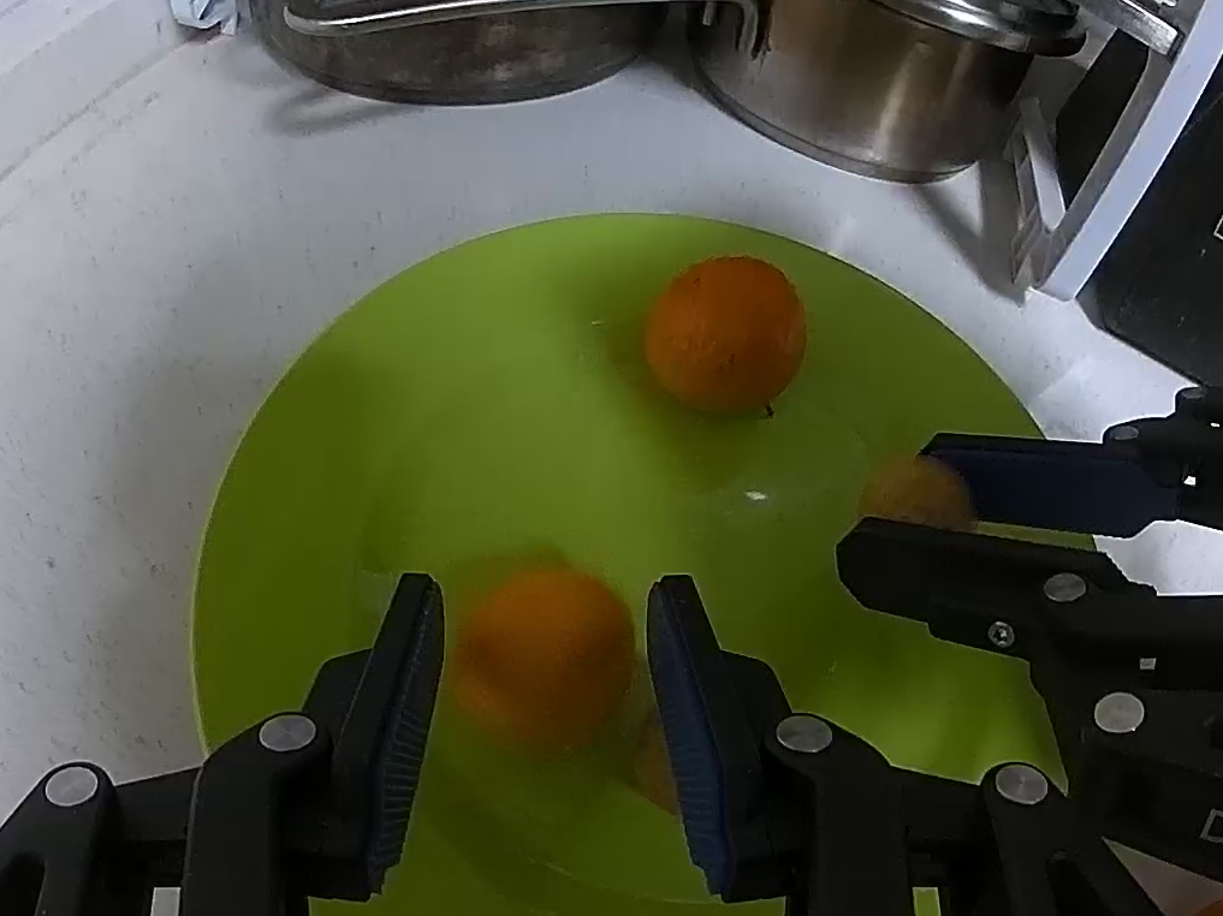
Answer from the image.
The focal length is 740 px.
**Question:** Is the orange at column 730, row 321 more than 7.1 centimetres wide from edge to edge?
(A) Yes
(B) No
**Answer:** B

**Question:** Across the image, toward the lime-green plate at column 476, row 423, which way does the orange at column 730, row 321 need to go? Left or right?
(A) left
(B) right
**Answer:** A

